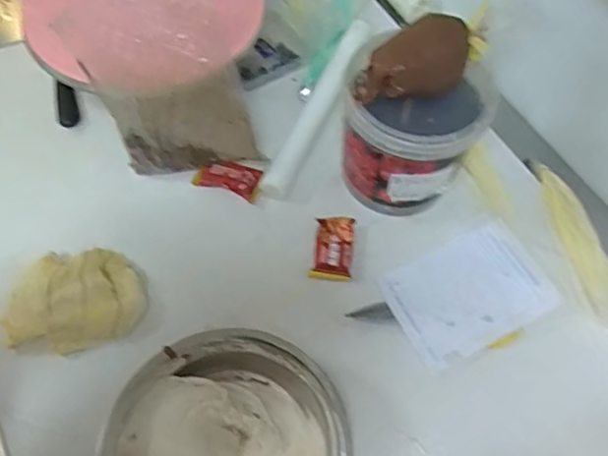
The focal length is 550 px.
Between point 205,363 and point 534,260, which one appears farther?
point 534,260

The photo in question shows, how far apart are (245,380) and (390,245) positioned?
0.25m

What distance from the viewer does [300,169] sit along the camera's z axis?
2.417ft

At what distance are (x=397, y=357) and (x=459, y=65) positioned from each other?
0.33 meters

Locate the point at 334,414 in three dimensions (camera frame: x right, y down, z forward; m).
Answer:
(0.029, 0.181, 0.534)

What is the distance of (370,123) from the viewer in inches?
22.73

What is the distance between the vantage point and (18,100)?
0.77 meters

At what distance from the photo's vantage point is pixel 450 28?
57.8 cm

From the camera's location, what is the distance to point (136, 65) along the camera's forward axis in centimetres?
60.4

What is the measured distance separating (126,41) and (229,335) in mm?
321

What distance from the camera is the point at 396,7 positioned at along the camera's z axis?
89.3cm

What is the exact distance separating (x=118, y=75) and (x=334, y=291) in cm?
35.2

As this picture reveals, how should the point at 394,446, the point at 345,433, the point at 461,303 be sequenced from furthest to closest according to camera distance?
the point at 461,303 → the point at 394,446 → the point at 345,433

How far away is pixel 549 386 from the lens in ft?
1.99

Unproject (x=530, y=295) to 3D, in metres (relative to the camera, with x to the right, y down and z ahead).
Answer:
(0.273, 0.081, 0.663)

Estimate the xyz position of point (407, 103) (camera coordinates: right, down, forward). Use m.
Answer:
(0.119, -0.143, 0.632)

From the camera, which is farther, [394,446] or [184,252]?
[184,252]

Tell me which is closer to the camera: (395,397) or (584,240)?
(395,397)

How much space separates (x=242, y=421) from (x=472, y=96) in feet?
1.39

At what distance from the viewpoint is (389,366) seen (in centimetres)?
62.8

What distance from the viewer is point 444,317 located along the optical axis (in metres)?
0.65

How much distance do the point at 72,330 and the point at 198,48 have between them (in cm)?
33.3

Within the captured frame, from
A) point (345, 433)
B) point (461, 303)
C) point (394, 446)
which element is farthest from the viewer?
point (461, 303)
